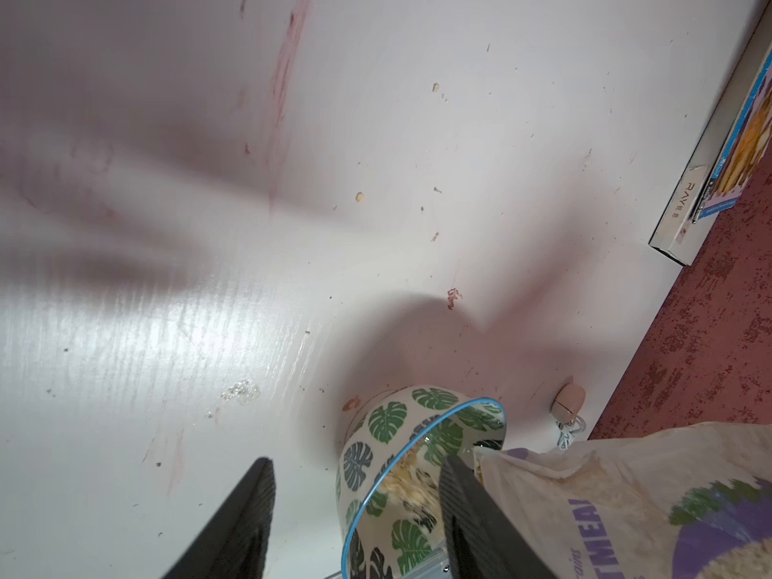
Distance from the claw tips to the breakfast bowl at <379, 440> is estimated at 67 mm.
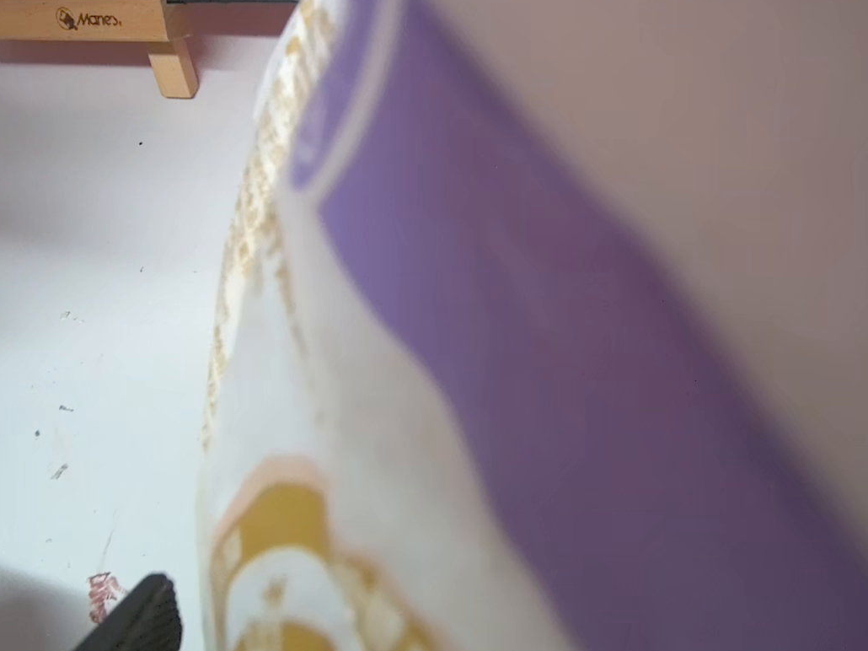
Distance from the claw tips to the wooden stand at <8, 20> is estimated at 341 mm.
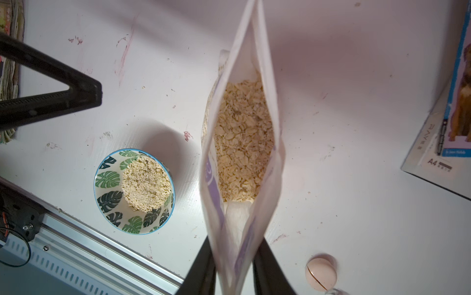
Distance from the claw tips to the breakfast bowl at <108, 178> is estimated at 250 mm.
